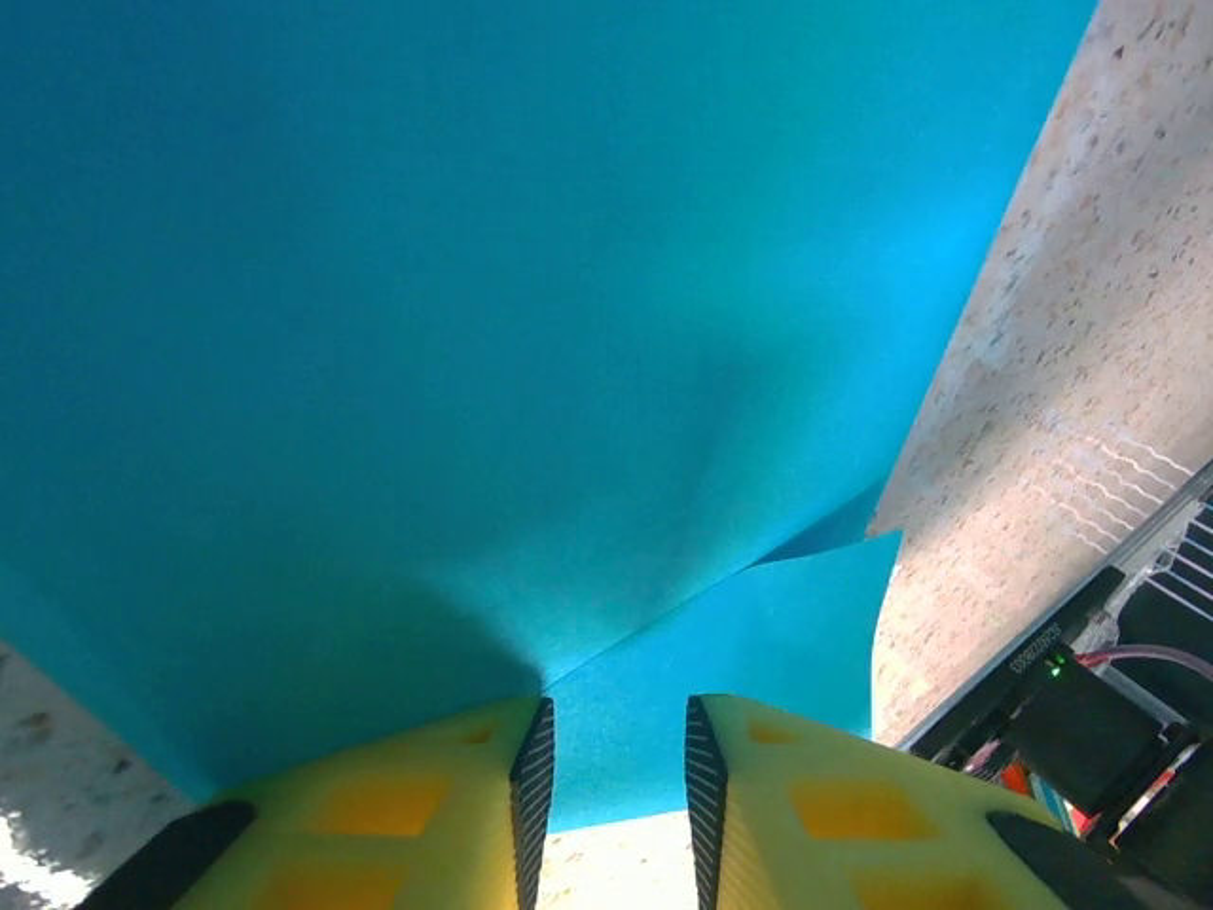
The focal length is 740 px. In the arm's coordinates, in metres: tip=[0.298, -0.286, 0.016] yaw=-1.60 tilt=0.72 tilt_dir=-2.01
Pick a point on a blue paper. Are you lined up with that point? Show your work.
Blue paper: at (474, 342)
Spot straight below the gripper: (588, 691)
Offset right in the image ≈ -0.008 m
Offset up in the image ≈ 0.057 m
Image right, in the arm's axes = (cos(yaw), sin(yaw)) = (cos(-1.60), sin(-1.60)) = (-0.029, -1.000)
Image up, in the arm's axes = (-sin(yaw), cos(yaw)) = (1.000, -0.029)
Move = offset right * image right + offset up * image up = -0.008 * (-0.029, -1.000) + 0.057 * (1.000, -0.029) = (0.057, 0.006) m
New position = tip + move = (0.298, -0.286) + (0.057, 0.006) = (0.355, -0.280) m
Distance to move = sqrt(0.057^2 + 0.006^2) = 0.057 m
Lined up (within 0.02 m)? 0.057 >= 0.02, so no
